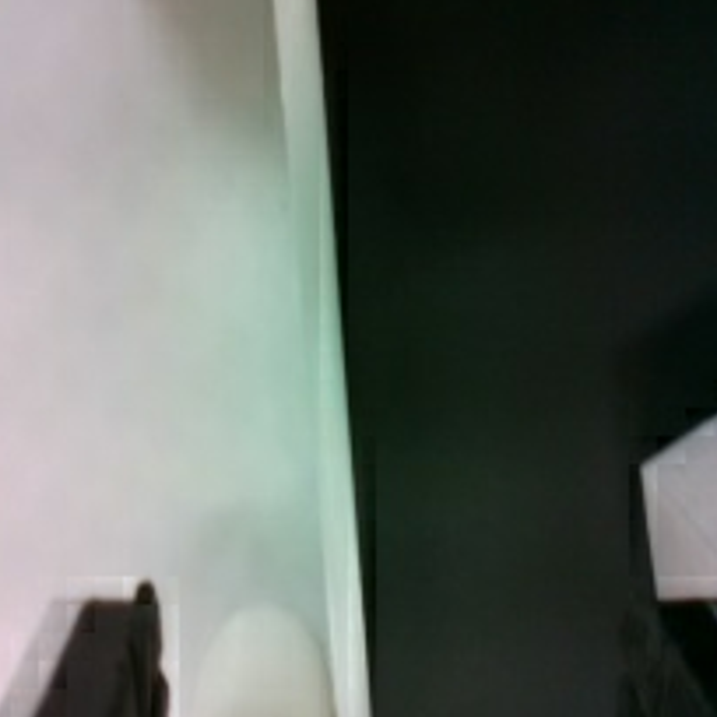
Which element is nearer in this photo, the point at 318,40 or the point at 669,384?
the point at 318,40

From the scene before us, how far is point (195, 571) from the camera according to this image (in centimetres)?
13.0

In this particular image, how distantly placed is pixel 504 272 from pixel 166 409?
0.254 feet

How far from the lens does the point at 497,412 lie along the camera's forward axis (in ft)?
0.431

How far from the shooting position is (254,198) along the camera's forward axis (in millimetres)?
114

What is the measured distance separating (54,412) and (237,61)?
58mm

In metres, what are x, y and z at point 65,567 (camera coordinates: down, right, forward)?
(0.027, -0.066, 0.126)

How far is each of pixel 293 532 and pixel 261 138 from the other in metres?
0.052

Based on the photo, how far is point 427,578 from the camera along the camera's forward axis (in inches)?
5.38

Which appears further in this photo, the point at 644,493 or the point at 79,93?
the point at 644,493

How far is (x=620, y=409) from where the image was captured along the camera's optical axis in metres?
0.135

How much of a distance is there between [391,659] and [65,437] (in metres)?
0.081

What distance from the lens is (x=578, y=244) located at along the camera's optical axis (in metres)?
0.126

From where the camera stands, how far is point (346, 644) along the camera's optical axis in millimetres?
137

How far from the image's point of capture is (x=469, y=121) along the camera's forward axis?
0.392 feet

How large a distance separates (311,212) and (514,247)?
1.82 inches

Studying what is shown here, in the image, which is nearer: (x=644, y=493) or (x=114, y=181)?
(x=114, y=181)

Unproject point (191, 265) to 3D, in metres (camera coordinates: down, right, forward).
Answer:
(-0.011, -0.035, 0.116)

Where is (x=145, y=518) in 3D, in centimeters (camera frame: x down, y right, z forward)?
(2.0, -4.8, 12.6)

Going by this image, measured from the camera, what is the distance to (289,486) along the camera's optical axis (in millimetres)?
129

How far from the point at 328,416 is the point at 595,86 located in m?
0.071
